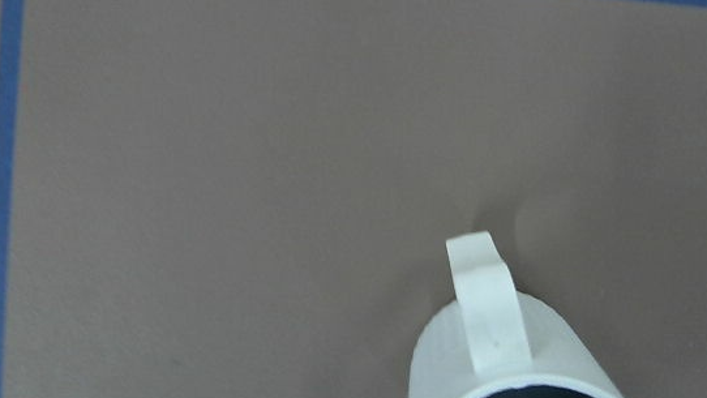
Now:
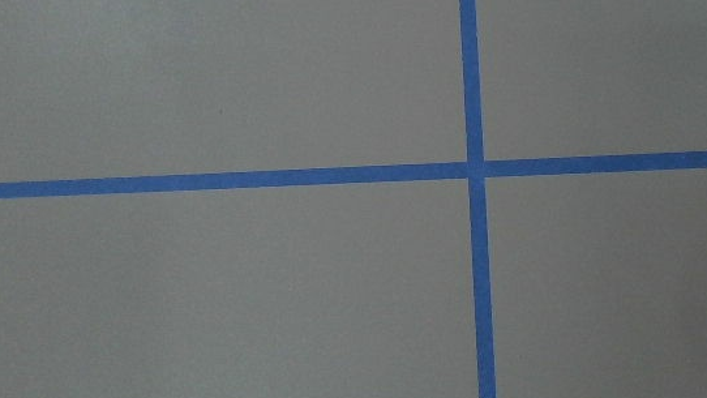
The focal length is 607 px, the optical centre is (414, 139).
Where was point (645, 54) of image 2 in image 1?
out of view
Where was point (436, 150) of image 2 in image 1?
out of view
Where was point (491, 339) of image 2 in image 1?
[14, 157]
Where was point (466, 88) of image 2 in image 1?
out of view
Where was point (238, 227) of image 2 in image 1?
out of view
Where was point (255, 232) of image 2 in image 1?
out of view
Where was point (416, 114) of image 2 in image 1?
out of view
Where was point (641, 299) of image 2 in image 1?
[212, 130]
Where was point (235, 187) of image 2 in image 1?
out of view
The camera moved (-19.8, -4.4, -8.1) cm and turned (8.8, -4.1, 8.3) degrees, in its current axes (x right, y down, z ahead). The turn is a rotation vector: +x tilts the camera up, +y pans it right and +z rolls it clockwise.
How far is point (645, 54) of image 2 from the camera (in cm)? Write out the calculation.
In image 1: out of view, so can't triangulate
Depth: about 36.6 cm
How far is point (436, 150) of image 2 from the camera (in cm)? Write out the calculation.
In image 1: out of view, so can't triangulate
Depth: about 37.1 cm
